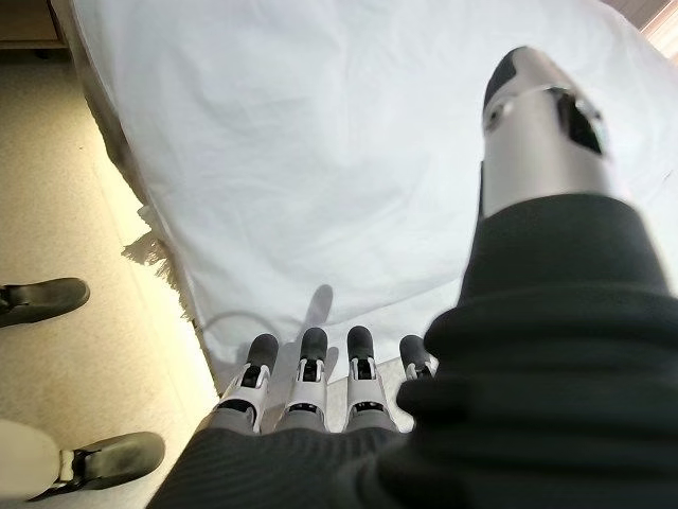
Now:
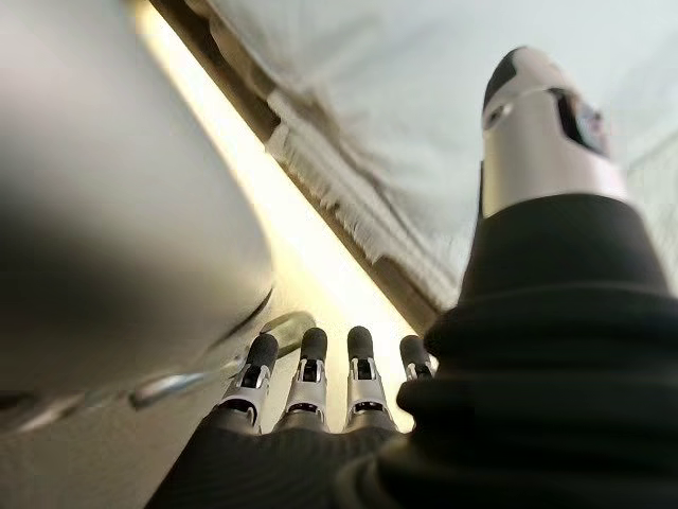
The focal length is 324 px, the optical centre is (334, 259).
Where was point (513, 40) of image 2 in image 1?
[325, 219]
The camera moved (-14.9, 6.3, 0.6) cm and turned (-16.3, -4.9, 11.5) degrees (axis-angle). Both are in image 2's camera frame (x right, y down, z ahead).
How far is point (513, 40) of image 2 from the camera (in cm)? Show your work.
In image 1: (325, 219)
Lens distortion: small
Corrected for the turn = (325, 219) rotated by (16.3, 4.9, -11.5) degrees = (335, 120)
Shift in x = 335 - 513 = -178 px
Pixels from centre = 335 - 334 = 1 px
Depth = (focal length · move right - pixels from centre · move ahead) / shift = (324 · (-14.9) - 1 · 0.6) / (-178) = (-4827.6 - 0.6) / (-178) = -4828.2 / (-178) = 27.1 cm
